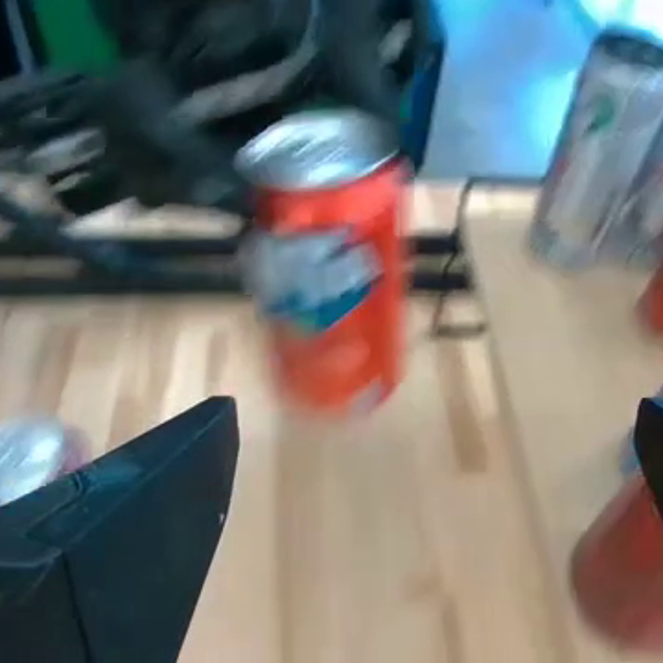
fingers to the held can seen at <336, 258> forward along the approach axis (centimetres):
11.7
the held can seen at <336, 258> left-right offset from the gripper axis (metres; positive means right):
-0.033
